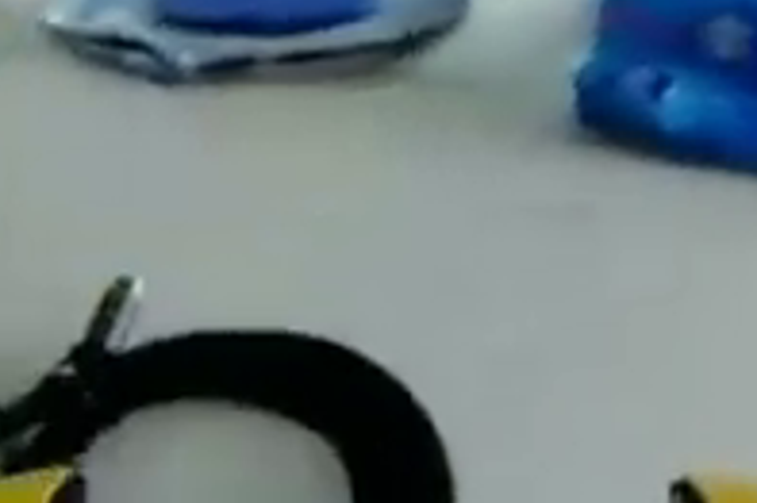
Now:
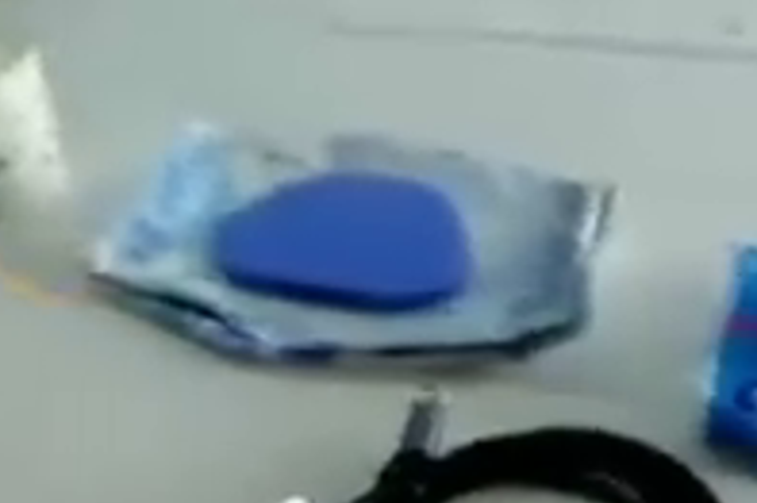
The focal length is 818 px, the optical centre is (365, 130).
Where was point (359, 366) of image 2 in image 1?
[270, 74]
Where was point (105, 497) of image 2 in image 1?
[37, 194]
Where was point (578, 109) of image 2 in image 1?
out of view
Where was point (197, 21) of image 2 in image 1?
out of view
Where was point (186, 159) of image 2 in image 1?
out of view
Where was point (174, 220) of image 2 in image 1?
out of view
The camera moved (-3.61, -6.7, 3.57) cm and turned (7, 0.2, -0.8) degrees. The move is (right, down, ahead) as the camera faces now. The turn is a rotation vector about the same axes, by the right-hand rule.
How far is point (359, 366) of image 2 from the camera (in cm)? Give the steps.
Same point in image 1: (270, 74)
Lens distortion: too large to triangulate
Depth ≈ 28.9 cm
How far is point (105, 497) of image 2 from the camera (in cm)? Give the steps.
Same point in image 1: (37, 194)
Lens distortion: too large to triangulate
Depth ≈ 24.7 cm
